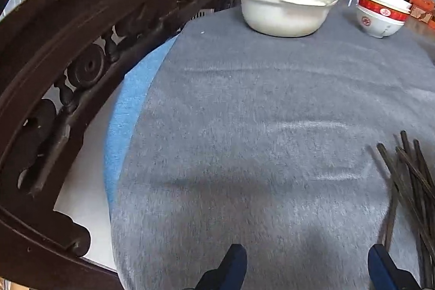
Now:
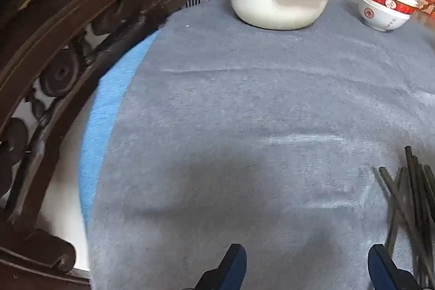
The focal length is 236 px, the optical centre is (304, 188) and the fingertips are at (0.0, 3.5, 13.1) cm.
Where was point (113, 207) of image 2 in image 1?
[139, 179]
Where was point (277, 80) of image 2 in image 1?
[286, 78]
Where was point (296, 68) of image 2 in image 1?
[303, 68]
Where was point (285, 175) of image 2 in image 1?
[296, 154]
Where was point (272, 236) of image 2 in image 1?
[285, 202]
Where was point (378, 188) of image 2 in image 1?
[378, 165]
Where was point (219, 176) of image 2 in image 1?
[236, 154]
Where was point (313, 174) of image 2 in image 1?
[321, 153]
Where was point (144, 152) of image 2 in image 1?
[170, 134]
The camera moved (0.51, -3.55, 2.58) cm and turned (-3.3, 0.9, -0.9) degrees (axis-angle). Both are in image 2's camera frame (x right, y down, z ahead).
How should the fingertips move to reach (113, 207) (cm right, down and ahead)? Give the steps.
Match in image 1: (139, 179)
Lens distortion: too large to triangulate
Depth ≈ 14.4 cm
Right of the camera ≈ -15.6 cm
Down from the camera ≈ 1.6 cm
From the fingertips = (right, down, depth) − fingertips = (-15.6, 1.6, 14.4) − (0.0, 3.5, 13.1) = (-15.6, -1.9, 1.3) cm
Between the fingers? no
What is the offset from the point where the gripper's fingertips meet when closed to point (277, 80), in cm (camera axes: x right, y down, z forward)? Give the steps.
Match in image 1: (286, 78)
Lens distortion: too large to triangulate
Depth ≈ 24.1 cm
Right of the camera ≈ -3.0 cm
Down from the camera ≈ -11.9 cm
From the fingertips = (right, down, depth) − fingertips = (-3.0, -11.9, 24.1) − (0.0, 3.5, 13.1) = (-3.0, -15.4, 11.0) cm
Between the fingers? no
